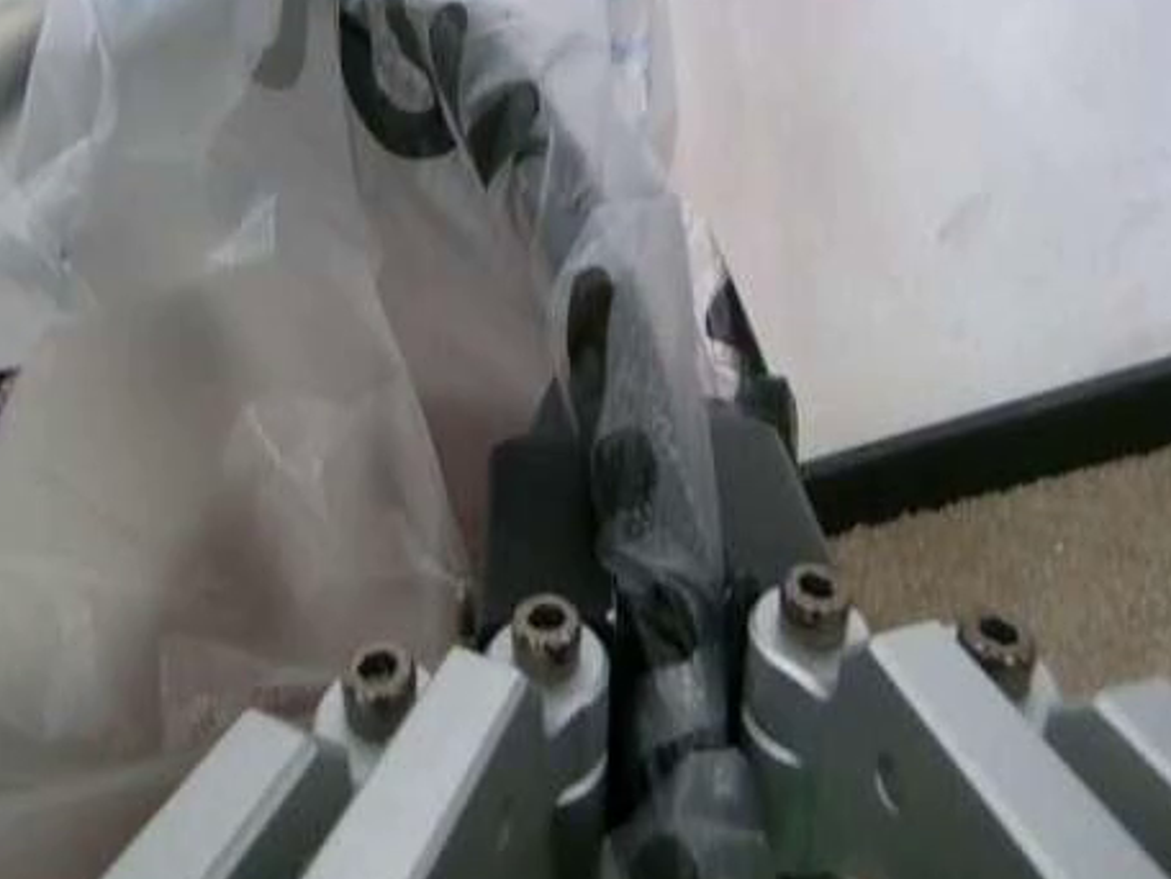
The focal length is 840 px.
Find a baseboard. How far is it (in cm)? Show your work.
Position in the image: (1126, 412)
Opposite edges: (1016, 401), (1040, 477)
Apparent size = √((1040 − 1016)² + (477 − 401)²) = 80 px
True size ≈ 4.8 cm
Depth = focal length × true size / apparent size = 840 × 4.8 / 80 = 50.4 cm
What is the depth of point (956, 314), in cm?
48.6
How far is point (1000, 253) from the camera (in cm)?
47.1
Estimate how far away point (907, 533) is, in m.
0.53
